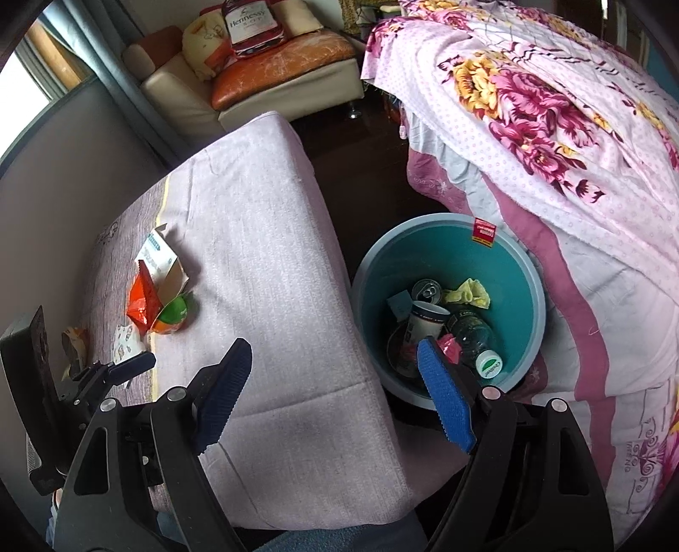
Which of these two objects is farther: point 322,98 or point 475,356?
point 322,98

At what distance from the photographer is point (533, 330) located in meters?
0.227

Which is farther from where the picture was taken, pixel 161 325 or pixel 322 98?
pixel 322 98

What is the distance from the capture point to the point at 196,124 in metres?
0.863

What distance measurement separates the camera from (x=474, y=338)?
30.7 cm

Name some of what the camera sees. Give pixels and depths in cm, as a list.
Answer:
- white paper cup (426, 325): 34.0 cm
- white-and-green cap (489, 364): 25.5 cm
- bin (449, 254): 35.7 cm
- orange cushion (271, 71): 79.6 cm
- red label (484, 231): 28.9 cm
- metal drink can (426, 291): 42.8 cm

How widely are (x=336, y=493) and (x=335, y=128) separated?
1.340m

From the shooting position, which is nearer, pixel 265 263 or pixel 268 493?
pixel 268 493

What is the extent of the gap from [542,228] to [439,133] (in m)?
0.242

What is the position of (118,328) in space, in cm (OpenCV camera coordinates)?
(-35.6, 8.9, 31.1)

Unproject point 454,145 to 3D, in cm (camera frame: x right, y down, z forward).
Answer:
(19.4, -20.8, 35.5)

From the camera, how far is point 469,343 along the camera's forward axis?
307 millimetres

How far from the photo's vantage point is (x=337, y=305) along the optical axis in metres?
0.236

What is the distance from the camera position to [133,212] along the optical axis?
43.4 centimetres

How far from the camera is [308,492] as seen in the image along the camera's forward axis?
0.169 meters

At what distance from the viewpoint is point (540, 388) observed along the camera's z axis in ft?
1.043

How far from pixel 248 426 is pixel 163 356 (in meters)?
0.152

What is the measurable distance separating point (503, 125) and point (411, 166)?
0.345 m
